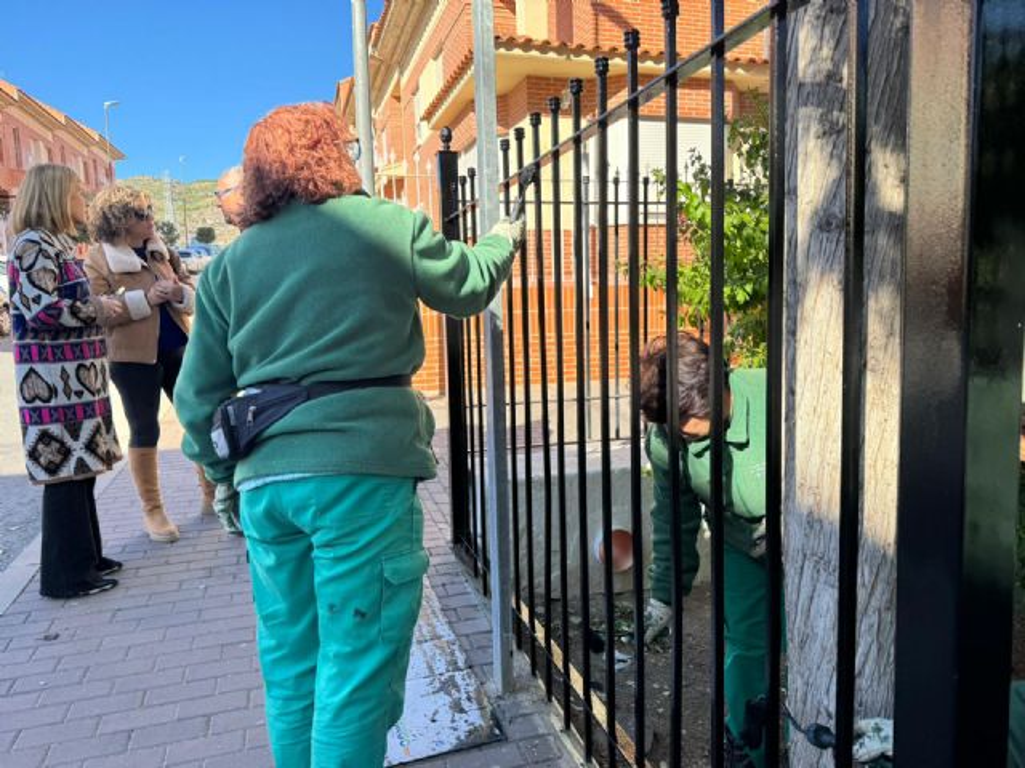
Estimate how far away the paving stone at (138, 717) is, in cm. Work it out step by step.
Edges: (103, 718), (178, 718)
True span ≈ 25.2 cm
Span in the image = 178 − 103 = 75 px
Focal length ≈ 810 px
Depth = focal length × true span ÷ span in the image = 810 × 25.2 ÷ 75 = 272.2 cm
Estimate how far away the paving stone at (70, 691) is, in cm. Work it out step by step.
Edges: (40, 689), (109, 682)
True span ≈ 24.9 cm
Span in the image = √((109 − 40)² + (689 − 682)²) = 69 px
Depth = focal length × true span ÷ span in the image = 810 × 24.9 ÷ 69 = 292.3 cm
